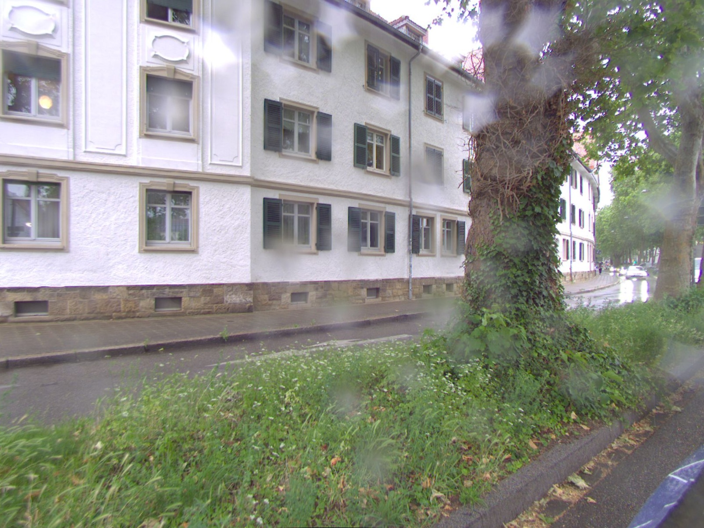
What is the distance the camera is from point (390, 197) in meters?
16.8

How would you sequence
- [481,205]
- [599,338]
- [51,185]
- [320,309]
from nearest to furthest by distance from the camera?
[481,205], [599,338], [51,185], [320,309]

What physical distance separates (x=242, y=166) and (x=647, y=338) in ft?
33.8

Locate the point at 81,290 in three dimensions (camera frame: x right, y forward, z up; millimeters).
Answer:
(-6820, 10713, -645)

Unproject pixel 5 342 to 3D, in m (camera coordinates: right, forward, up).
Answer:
(-6.43, 7.84, -1.40)

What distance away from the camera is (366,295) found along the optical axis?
627 inches

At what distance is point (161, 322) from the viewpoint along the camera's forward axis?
10.3 metres

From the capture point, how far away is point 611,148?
769 inches

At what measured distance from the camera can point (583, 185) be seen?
4067cm

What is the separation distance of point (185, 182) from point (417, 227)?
958 cm

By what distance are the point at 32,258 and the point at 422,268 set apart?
1352 centimetres

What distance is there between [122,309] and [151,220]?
243 centimetres

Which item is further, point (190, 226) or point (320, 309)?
point (320, 309)

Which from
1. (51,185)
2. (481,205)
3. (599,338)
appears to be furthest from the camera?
(51,185)

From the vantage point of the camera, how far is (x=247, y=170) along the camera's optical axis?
41.6 feet

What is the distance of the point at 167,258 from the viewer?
11684mm

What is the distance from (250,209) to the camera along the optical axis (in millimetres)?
12686

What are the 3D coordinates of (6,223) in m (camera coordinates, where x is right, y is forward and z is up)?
(-8.41, 10.25, 0.95)

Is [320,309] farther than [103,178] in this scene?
Yes

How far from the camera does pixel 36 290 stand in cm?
1024

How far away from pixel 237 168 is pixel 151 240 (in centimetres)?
306

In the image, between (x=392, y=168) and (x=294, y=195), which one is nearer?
(x=294, y=195)

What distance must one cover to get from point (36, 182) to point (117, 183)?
1802 millimetres
